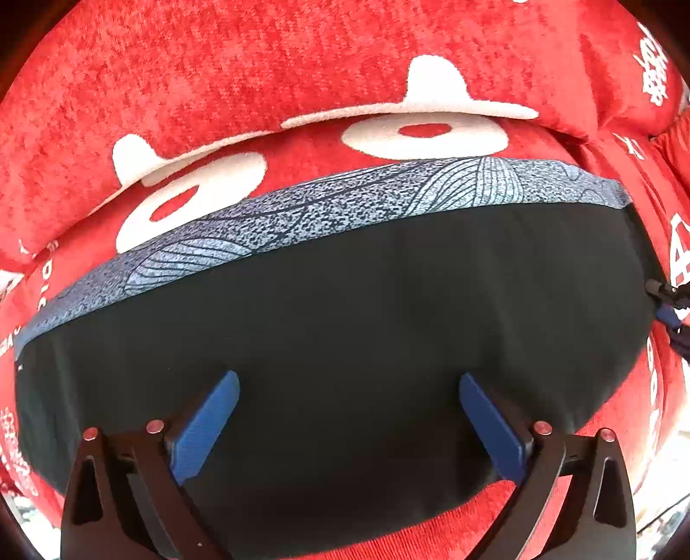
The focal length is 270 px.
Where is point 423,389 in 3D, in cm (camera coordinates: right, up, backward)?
(3.1, -3.9, -10.0)

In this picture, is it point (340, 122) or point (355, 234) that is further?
point (340, 122)

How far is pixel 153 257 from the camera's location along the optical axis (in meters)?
0.115

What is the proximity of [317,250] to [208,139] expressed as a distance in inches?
3.98

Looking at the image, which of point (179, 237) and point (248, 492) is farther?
point (179, 237)

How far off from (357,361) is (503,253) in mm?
88

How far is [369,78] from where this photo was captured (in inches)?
4.54

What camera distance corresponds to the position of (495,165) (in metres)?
0.124

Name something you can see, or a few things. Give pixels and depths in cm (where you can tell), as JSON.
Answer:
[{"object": "blue-grey leaf-patterned band", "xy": [328, 207]}, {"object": "red plush cover", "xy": [259, 78], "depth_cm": 10.4}]

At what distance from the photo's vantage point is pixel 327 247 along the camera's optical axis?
119mm

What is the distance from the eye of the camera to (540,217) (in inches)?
4.75

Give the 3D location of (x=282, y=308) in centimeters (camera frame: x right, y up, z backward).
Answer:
(-2.8, -0.7, -11.4)

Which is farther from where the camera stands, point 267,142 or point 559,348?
point 267,142

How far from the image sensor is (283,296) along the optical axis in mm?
116

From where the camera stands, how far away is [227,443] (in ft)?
0.325

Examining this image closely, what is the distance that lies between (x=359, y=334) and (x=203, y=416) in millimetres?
70

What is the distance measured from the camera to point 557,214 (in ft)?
0.400

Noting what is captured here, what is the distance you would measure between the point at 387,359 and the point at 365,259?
4.4 cm
